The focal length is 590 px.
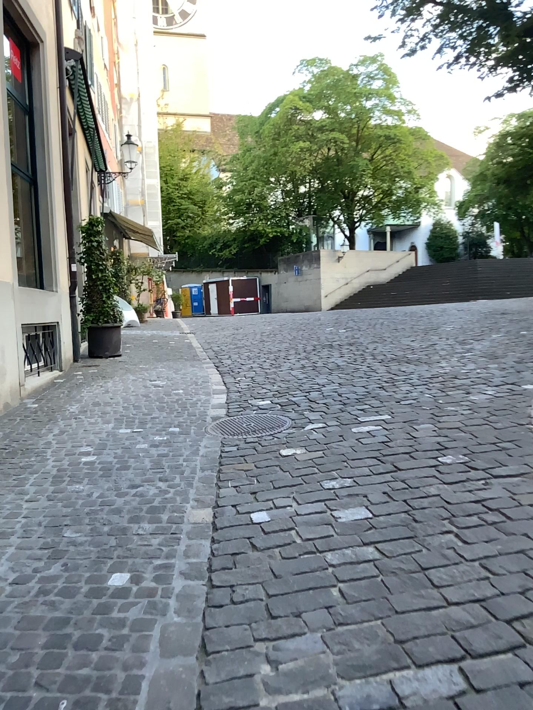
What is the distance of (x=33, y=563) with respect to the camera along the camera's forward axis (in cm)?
259

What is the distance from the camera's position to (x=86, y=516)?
10.1ft

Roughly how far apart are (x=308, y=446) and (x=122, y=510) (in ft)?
4.90

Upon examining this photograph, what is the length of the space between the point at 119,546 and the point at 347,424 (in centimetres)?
239

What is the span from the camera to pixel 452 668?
1831mm

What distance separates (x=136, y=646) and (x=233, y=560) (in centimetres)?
66

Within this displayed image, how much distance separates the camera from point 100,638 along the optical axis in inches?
80.6

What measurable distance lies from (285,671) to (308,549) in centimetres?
82

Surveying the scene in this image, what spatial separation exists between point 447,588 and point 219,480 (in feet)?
5.42

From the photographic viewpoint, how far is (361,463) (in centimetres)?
376

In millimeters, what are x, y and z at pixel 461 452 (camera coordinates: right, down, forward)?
(1272, 683, 3848)

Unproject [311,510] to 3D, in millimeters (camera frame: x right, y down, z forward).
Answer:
(237, 849, 3076)

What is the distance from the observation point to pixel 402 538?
2.70 m

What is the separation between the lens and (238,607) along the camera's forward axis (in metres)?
2.22

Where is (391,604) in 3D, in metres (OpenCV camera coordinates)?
(0.47, 0.95, 2.19)

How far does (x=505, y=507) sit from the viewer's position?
298cm

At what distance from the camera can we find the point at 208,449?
13.8 feet
